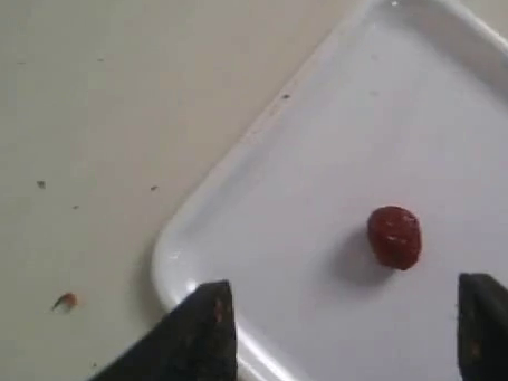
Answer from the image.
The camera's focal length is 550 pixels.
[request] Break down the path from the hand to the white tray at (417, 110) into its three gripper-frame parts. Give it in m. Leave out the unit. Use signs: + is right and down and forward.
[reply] [+0.036, -0.008, +0.151]
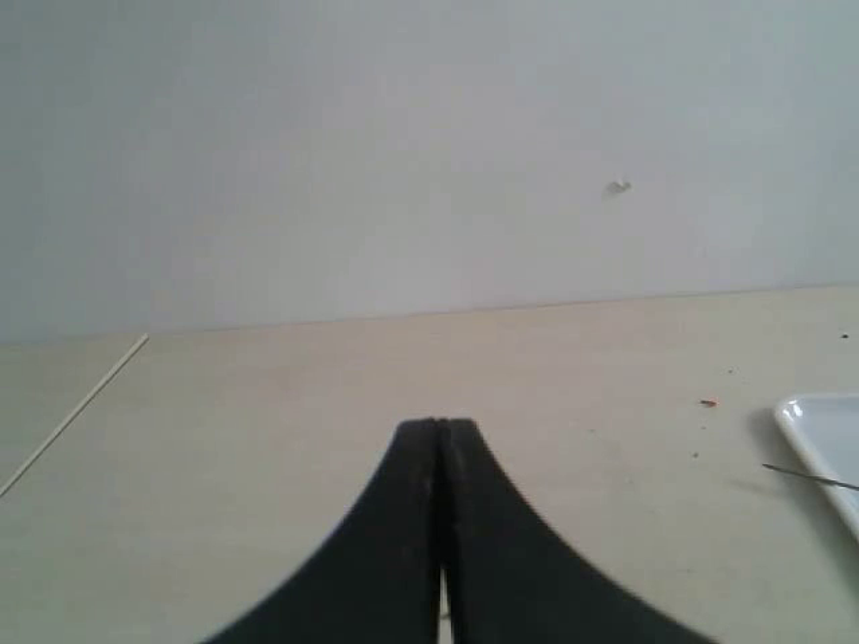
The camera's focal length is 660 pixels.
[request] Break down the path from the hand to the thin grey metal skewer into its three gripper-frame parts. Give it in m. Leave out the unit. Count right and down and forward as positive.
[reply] [+0.244, +0.183, +0.247]
